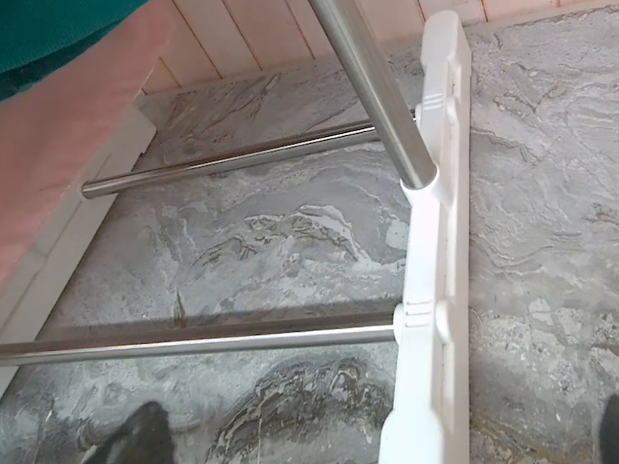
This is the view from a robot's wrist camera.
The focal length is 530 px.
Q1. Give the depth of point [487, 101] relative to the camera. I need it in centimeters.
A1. 40.5 centimeters

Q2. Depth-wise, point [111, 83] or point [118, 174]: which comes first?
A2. point [111, 83]

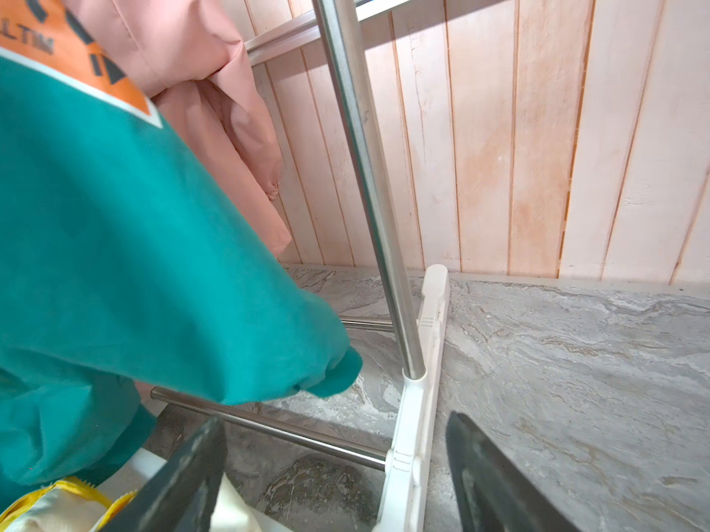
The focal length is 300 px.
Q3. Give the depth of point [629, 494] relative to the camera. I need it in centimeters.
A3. 25.0 centimeters

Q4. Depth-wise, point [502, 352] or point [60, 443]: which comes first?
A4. point [60, 443]

